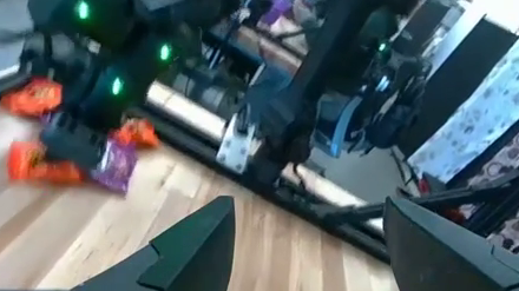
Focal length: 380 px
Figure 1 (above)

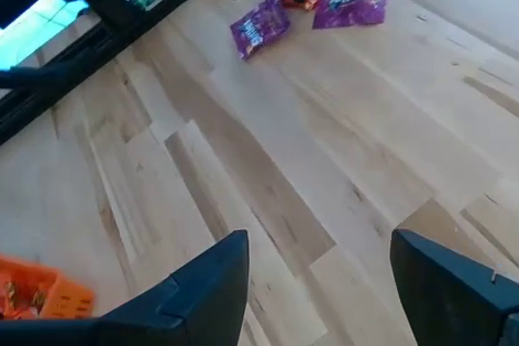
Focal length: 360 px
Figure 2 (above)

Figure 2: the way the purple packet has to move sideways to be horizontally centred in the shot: left.
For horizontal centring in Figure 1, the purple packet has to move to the right.
